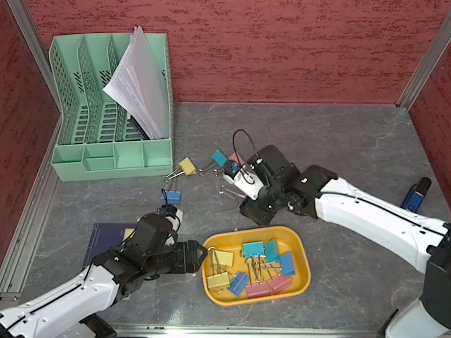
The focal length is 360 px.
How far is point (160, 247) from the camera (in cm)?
69.0
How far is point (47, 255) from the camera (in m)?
0.897
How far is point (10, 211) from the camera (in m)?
0.964
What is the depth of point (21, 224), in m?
1.006
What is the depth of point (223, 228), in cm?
94.9
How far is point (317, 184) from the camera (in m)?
0.596
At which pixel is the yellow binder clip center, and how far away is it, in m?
(216, 280), 0.835 m
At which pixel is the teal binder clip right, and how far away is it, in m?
(272, 247), 0.887 m
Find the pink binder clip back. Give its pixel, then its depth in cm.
(261, 289), 84.5 cm
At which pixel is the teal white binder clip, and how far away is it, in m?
(251, 250), 0.891 m
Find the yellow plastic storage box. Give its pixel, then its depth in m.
(255, 266), 0.876 m
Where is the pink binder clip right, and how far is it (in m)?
(280, 284), 0.831 m
